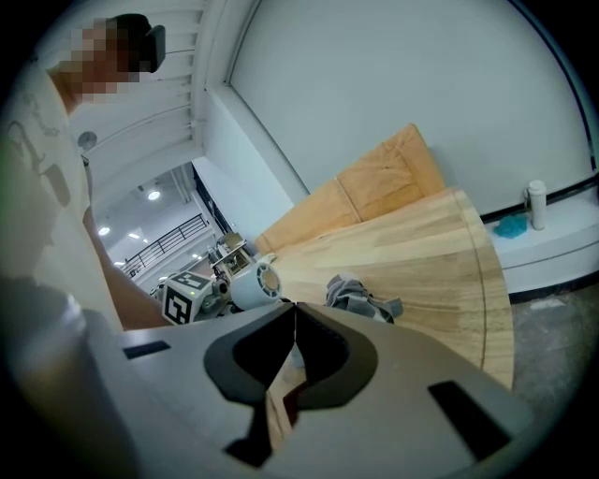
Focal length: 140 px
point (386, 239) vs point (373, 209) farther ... Point (373, 209)
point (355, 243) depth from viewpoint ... 494 millimetres
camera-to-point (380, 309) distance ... 170 millimetres
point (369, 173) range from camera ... 539 millimetres
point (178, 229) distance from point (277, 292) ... 6831 millimetres
